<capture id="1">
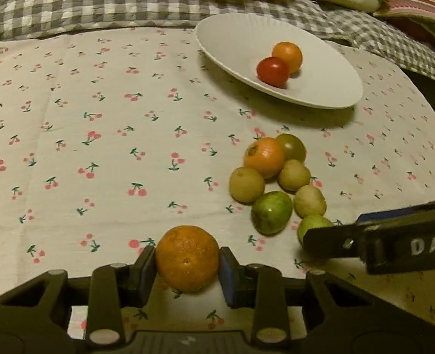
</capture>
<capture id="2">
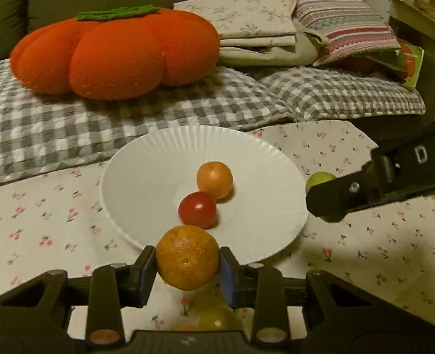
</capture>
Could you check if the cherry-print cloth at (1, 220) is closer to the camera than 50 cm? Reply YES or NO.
YES
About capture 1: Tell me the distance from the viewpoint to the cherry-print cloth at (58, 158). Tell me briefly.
Roughly 20.8 cm.
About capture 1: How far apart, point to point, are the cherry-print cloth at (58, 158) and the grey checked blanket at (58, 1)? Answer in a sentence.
I get 27.6 cm.
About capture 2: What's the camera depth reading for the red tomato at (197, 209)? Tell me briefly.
About 26.9 cm from the camera.
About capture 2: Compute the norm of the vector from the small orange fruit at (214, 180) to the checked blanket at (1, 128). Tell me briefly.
29.8 cm
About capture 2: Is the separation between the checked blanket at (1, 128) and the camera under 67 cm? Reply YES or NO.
YES
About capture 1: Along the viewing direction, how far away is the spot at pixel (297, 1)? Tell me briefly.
Roughly 46.9 cm from the viewpoint.
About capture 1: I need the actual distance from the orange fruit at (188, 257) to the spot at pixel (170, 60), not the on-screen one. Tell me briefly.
roughly 25.6 cm
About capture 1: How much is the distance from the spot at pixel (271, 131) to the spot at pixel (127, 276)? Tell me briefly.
Around 21.4 cm.
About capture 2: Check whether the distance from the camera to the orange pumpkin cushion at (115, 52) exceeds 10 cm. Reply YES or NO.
YES
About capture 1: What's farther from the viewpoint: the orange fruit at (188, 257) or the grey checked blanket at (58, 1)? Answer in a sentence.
The grey checked blanket is the farther one.
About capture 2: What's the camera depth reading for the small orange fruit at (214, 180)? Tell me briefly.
29.9 cm, roughly.
